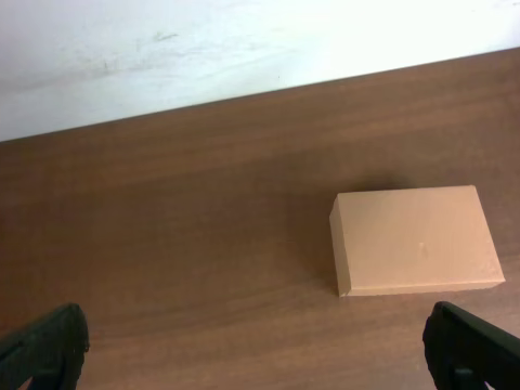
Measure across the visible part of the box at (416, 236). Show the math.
Physical size ~ 14.0 cm
Edges: (414, 190), (419, 291)
Size in pixels = sqrt((419 - 414)**2 + (291 - 190)**2) = 101 px
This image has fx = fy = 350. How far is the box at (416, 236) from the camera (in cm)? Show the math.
Depth = focal length * physical size / size in pixels = 350 * 14.0 / 101 = 48.5 cm
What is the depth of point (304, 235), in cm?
58.7
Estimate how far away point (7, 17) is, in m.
0.478
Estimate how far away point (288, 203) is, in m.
0.612
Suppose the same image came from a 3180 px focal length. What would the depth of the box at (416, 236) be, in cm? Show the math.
Depth = focal length * physical size / size in pixels = 3180 * 14.0 / 101 = 440.8 cm
